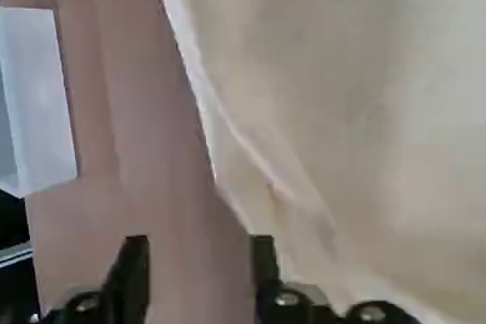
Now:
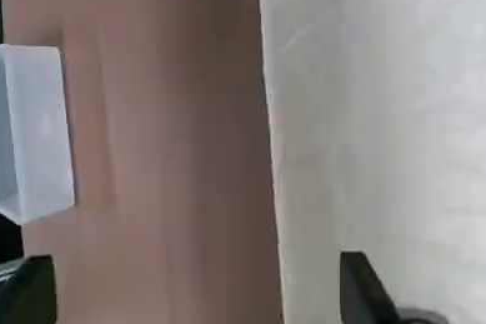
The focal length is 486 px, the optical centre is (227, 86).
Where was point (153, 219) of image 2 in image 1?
[160, 183]
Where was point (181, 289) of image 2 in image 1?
[194, 257]
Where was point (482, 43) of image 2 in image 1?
out of view
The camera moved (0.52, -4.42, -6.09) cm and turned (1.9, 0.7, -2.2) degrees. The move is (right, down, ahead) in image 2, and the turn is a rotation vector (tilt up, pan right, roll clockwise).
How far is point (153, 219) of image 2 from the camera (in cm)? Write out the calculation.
Same point in image 1: (160, 183)
Lens distortion: small
Without the rotation = (160, 183) rotated by (-1.9, -0.7, 2.2) degrees = (149, 197)
Disparity in y = 197 - 219 = -22 px
Pixels from centre = 197 - 86 = 111 px
Depth = (focal length * move down - pixels from centre * move ahead) / disparity = (486 * (-4.42) - 111 * (-6.09)) / (-22) = (-2148.12 - (-675.99)) / (-22) = -1472.13 / (-22) = 66.9 cm
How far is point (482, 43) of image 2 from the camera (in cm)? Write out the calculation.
Same point in image 1: out of view, so can't triangulate
Depth ~ 32.4 cm
